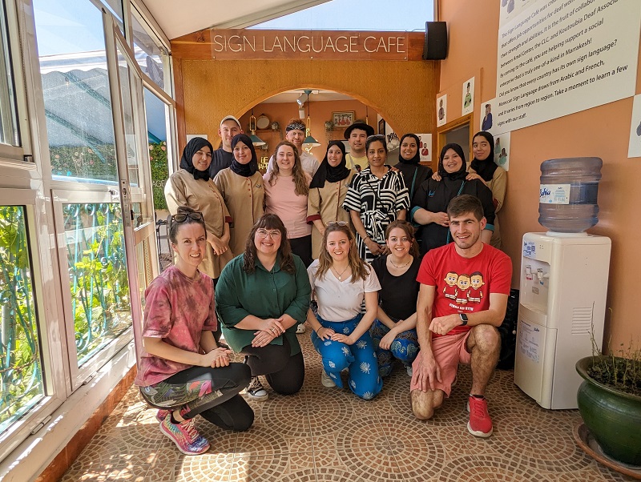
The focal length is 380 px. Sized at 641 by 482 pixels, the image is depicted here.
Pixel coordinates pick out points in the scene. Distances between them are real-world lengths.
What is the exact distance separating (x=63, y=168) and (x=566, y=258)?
2.61 m

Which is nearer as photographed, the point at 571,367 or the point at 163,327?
the point at 163,327

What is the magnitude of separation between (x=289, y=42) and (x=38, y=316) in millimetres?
3995

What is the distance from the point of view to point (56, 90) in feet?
6.37

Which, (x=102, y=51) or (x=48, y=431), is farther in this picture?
(x=102, y=51)

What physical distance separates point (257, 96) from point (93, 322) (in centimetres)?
327

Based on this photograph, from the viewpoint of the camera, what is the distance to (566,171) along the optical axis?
2.24m

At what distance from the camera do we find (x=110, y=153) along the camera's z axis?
2650mm

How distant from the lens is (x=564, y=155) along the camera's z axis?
8.07 feet

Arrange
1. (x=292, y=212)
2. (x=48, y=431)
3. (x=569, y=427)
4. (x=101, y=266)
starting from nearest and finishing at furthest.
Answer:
1. (x=48, y=431)
2. (x=569, y=427)
3. (x=101, y=266)
4. (x=292, y=212)

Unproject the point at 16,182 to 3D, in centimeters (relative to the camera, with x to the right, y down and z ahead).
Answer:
(-121, -23, 151)

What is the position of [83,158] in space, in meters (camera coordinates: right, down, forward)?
(-1.38, -0.48, 2.22)

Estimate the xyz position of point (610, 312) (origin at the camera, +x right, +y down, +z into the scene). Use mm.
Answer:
(1579, 391, 2082)

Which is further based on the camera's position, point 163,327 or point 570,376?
point 570,376

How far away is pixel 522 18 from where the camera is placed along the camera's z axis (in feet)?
9.35

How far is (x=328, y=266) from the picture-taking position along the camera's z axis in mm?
2273

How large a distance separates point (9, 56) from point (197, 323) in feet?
4.48

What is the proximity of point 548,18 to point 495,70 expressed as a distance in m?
0.75

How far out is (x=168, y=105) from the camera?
4461mm

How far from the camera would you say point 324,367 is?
2.26 metres

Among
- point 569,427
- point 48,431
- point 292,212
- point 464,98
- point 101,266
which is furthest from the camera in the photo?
point 464,98

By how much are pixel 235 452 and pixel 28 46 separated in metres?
1.99

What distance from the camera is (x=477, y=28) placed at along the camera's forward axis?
3.66m
